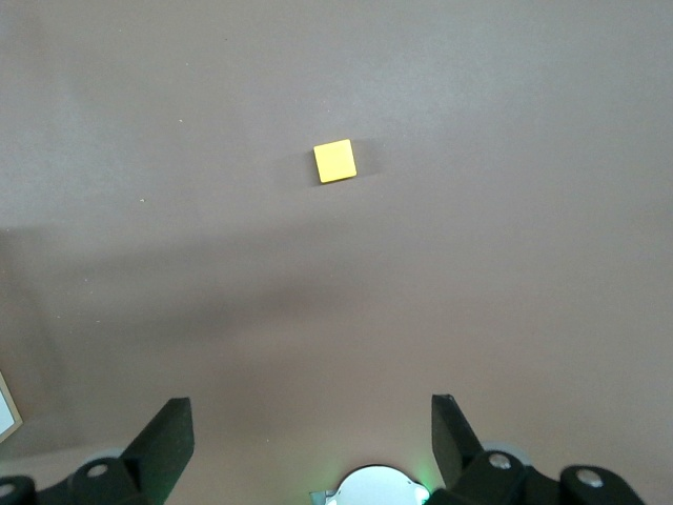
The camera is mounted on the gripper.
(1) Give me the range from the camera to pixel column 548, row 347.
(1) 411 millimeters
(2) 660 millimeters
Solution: 2
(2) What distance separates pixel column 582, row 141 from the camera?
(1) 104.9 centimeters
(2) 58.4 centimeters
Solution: 2
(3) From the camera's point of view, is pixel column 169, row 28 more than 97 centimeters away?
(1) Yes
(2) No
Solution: 2
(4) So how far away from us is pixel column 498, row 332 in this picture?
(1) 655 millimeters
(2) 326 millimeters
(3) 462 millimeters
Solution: 1
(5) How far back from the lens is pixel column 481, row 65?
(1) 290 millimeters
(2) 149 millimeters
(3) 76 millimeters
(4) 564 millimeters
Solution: 4
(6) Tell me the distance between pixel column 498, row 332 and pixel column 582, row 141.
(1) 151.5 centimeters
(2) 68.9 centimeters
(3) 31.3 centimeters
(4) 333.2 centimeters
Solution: 3
